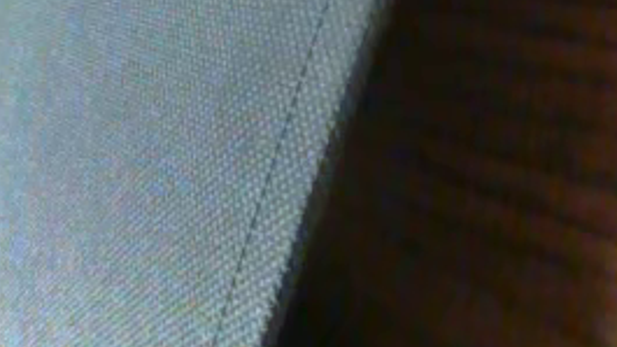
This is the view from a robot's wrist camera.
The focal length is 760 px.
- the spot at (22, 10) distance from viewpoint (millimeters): 147
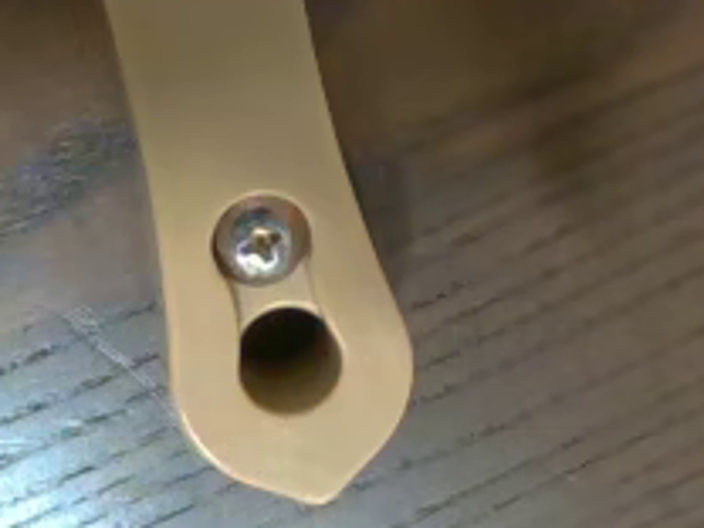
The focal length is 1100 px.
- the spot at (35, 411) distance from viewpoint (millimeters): 122
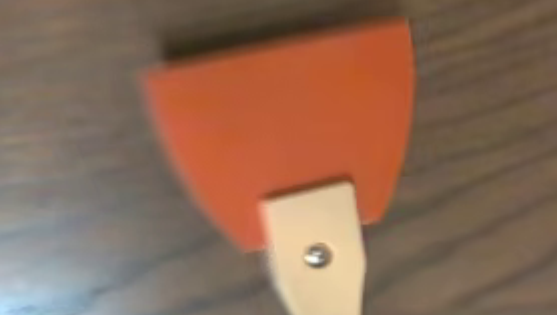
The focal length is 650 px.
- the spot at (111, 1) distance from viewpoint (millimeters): 235
